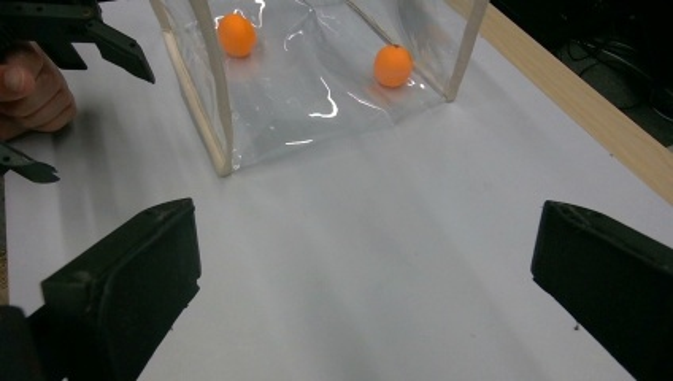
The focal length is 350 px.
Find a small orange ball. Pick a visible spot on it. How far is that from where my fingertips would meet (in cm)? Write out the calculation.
Where the fingertips would meet: pixel (363, 210), depth ~ 11.2 cm
Small orange ball: pixel (394, 61), depth ~ 33.3 cm
Forward = object depth - fingertip depth = 33.3 - 11.2 = 22.1 cm
Right of the fingertips ~ 4.8 cm
Down from the fingertips ~ -13.1 cm
Distance = sqrt(forward**2 + right**2 + down**2) = sqrt(22.1**2 + 4.8**2 + (-13.1)**2) = 26.1 cm
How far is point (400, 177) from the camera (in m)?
0.30
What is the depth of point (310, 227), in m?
0.27
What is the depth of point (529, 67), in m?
0.43
